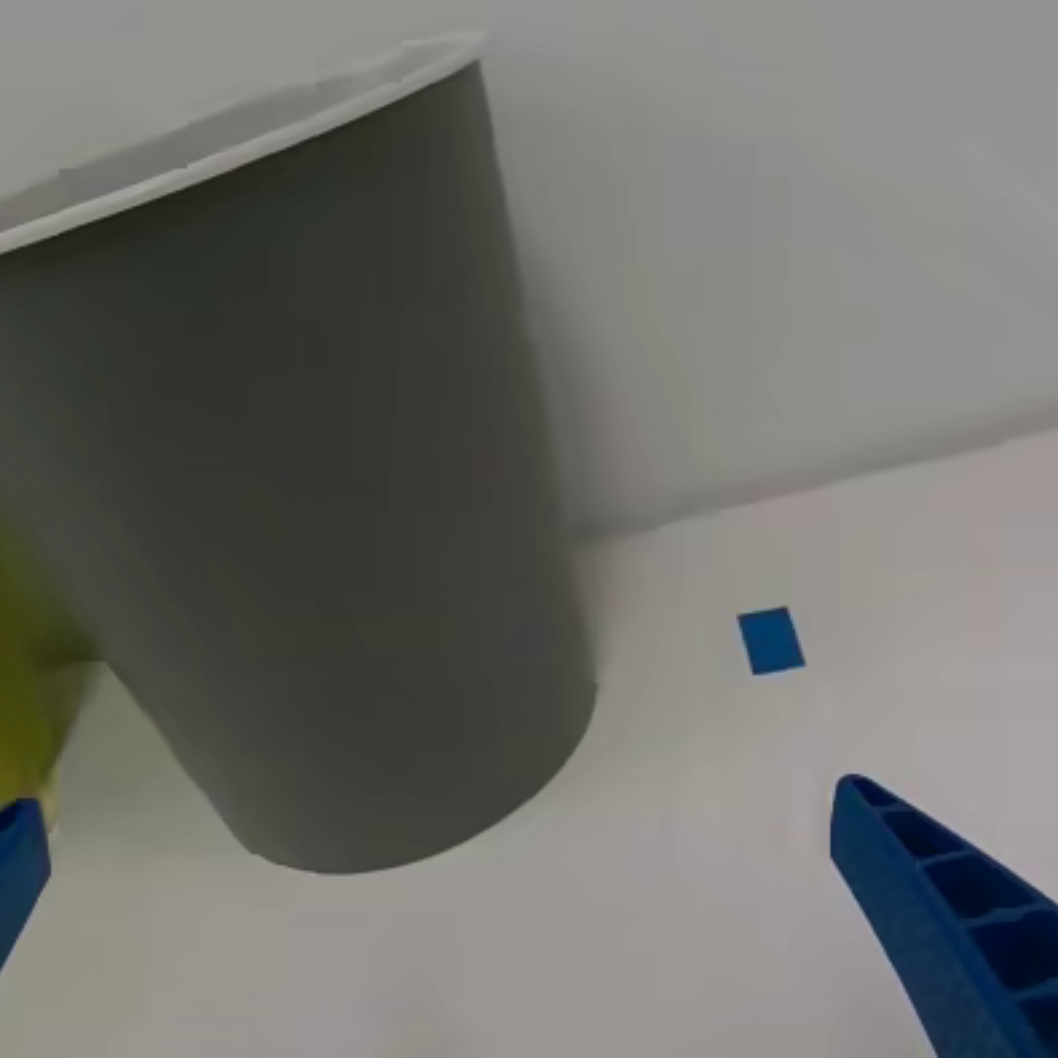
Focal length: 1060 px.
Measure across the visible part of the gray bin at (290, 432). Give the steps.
True span ≈ 28.7 cm
Opposite edges: (142, 148), (416, 858)
Span in the image = sqrt((416 - 142)^2 + (858 - 148)^2) = 761 px
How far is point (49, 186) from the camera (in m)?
0.410
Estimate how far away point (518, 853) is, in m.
0.343
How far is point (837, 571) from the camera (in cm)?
42.1
